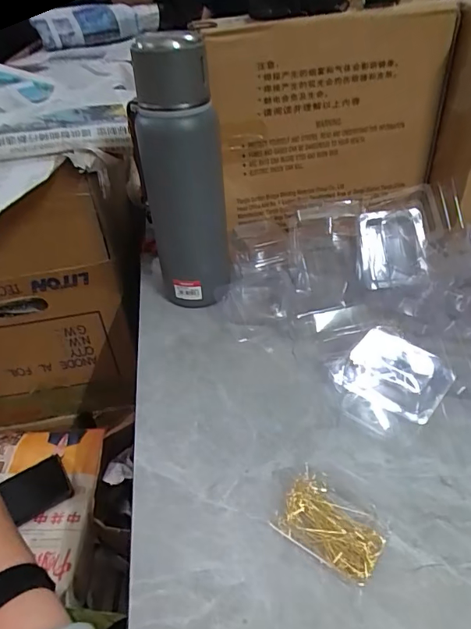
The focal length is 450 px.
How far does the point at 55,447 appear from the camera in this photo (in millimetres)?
708

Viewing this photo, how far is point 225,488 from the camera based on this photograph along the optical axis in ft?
1.15

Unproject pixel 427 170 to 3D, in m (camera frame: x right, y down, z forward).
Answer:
(0.255, -0.191, 0.593)

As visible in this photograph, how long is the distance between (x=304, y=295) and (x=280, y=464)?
0.21 m

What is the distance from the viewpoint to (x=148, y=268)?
2.018 ft

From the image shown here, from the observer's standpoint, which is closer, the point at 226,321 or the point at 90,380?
the point at 226,321

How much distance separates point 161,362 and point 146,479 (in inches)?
5.38

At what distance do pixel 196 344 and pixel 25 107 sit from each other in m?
0.67

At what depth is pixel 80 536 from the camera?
2.006ft

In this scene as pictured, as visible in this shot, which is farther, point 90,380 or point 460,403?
point 90,380

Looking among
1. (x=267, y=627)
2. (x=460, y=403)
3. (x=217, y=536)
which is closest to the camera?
(x=267, y=627)

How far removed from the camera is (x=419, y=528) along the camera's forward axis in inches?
12.51

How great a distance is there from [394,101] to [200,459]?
454 mm

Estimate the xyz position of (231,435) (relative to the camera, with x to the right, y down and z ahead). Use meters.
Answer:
(-0.004, 0.105, 0.387)

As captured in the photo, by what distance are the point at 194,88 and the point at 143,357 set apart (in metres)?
0.27

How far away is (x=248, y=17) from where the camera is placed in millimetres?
484

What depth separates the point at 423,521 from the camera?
32.2 cm

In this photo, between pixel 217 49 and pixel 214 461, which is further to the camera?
pixel 217 49

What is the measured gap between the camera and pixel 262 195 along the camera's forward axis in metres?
0.55

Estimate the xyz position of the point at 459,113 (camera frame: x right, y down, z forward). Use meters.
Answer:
(0.258, -0.231, 0.515)

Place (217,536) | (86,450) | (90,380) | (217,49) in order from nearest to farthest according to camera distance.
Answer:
(217,536) < (217,49) < (86,450) < (90,380)

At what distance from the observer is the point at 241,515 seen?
13.17 inches

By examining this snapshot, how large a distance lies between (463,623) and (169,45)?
46.8cm
